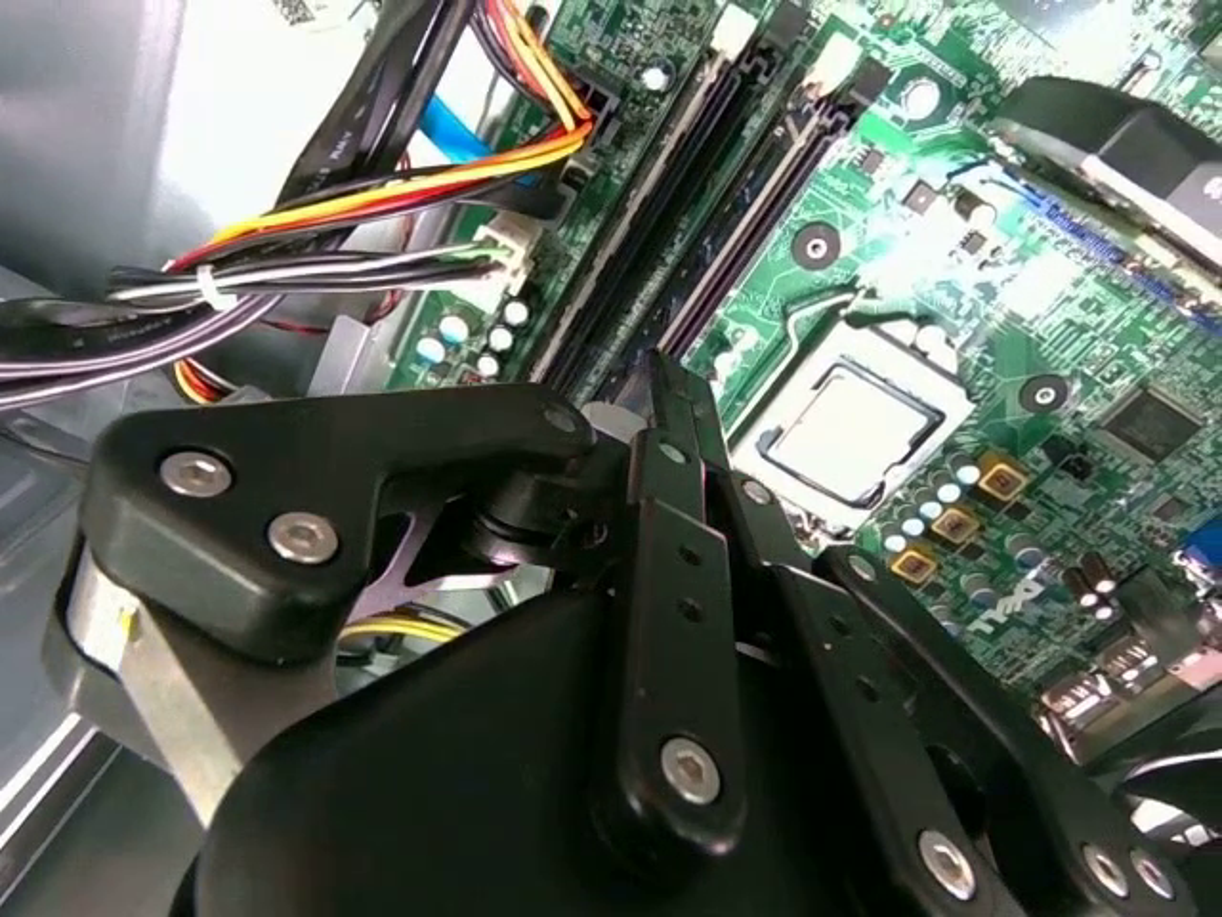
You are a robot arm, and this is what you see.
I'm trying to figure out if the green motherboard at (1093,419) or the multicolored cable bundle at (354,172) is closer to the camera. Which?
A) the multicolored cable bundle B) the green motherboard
A
